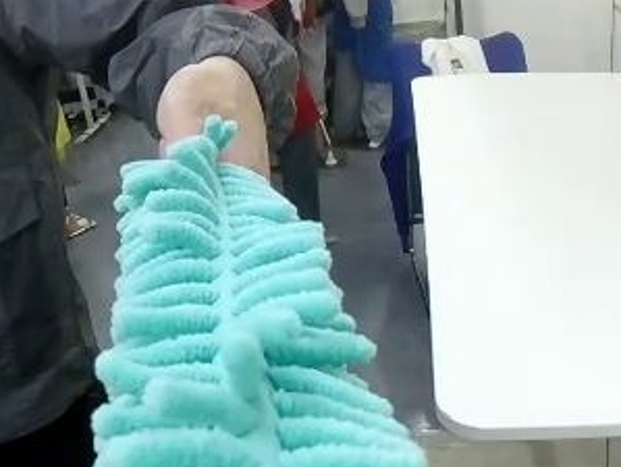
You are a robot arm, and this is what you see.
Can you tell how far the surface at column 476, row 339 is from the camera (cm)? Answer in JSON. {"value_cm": 72}
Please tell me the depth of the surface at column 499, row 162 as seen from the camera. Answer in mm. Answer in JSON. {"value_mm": 1114}
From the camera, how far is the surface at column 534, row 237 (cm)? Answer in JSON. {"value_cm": 89}
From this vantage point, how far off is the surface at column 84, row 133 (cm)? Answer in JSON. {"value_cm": 423}
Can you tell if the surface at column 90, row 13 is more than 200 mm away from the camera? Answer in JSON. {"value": true}
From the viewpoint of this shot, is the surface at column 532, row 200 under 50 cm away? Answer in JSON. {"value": false}
